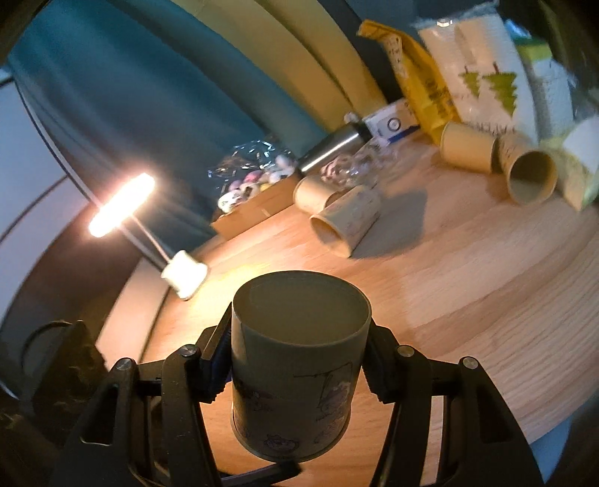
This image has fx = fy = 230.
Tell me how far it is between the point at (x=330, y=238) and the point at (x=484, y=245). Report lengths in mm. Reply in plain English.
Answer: Going straight from the point at (x=330, y=238) to the point at (x=484, y=245) covers 215 mm.
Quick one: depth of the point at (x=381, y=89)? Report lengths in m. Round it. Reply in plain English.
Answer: The camera sees the point at (x=381, y=89) at a depth of 0.41 m.
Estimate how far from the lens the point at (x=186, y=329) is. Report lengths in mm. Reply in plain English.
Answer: The camera is separated from the point at (x=186, y=329) by 433 mm.
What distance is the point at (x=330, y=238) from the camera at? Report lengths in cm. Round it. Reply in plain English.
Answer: The point at (x=330, y=238) appears at a camera distance of 34 cm.
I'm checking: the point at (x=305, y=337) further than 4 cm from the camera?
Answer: Yes.
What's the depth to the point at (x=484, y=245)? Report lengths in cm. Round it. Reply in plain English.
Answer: Relative to the camera, the point at (x=484, y=245) sits at a depth of 19 cm.
